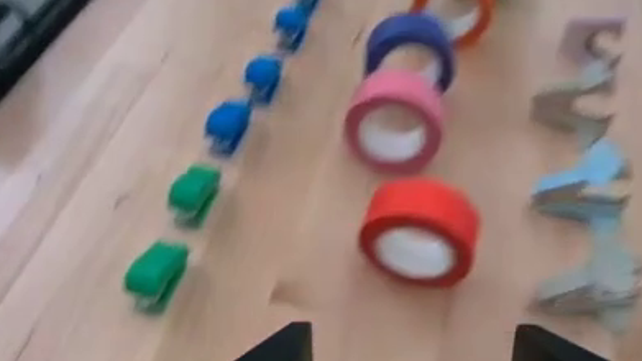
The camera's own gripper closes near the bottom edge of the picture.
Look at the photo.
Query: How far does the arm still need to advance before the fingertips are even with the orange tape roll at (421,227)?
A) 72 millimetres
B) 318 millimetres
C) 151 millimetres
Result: C
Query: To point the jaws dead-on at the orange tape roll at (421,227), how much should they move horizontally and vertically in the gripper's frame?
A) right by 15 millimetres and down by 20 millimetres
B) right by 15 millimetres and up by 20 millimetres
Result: A
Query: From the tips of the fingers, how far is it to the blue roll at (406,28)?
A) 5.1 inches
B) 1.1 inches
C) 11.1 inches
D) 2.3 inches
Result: C
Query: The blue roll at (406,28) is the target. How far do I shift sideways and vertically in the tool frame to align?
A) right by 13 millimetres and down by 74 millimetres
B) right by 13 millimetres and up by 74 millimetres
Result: B
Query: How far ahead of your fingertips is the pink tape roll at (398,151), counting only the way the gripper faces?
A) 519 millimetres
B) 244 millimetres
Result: B
